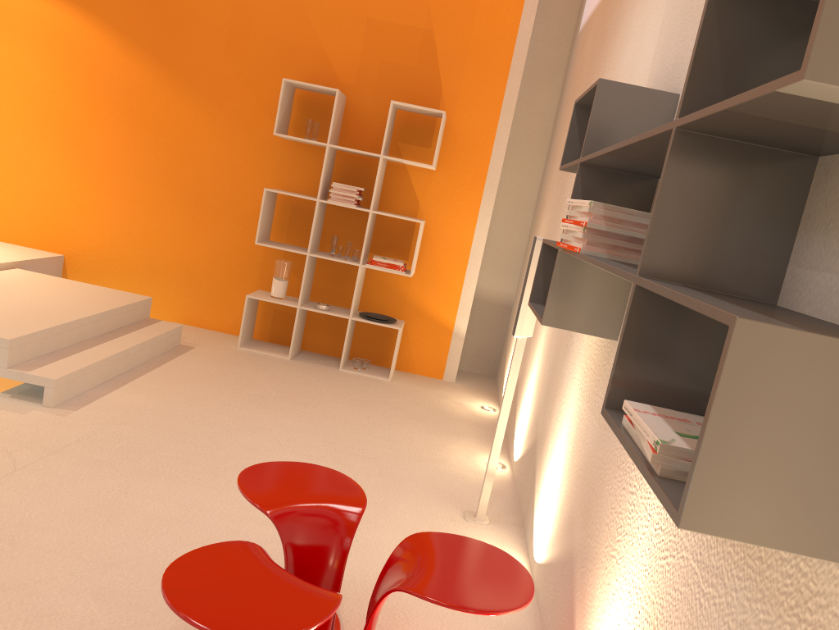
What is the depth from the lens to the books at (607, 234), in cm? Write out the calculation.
Edges: (562, 229), (644, 241)
Actual size parallel to the image plane ~ 23.8 cm
Size in the image = sqrt((644 - 562)**2 + (241 - 229)**2) = 83 px
Focal length ~ 730 px
Distance = focal length * actual size / size in the image = 730 * 23.8 / 83 = 209.3 cm
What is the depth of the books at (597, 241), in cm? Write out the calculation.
Edges: (560, 235), (642, 246)
Actual size parallel to the image plane ~ 23.8 cm
Size in the image = sqrt((642 - 560)**2 + (246 - 235)**2) = 83 px
Distance = focal length * actual size / size in the image = 730 * 23.8 / 83 = 209.3 cm
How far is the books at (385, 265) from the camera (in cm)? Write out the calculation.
Edges: (368, 261), (406, 268)
Actual size parallel to the image plane ~ 28.5 cm
Size in the image = sqrt((406 - 368)**2 + (268 - 261)**2) = 39 px
Distance = focal length * actual size / size in the image = 730 * 28.5 / 39 = 533.5 cm
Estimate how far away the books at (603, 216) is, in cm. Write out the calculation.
Edges: (568, 210), (649, 220)
Actual size parallel to the image plane ~ 23.4 cm
Size in the image = sqrt((649 - 568)**2 + (220 - 210)**2) = 82 px
Distance = focal length * actual size / size in the image = 730 * 23.4 / 82 = 208.3 cm
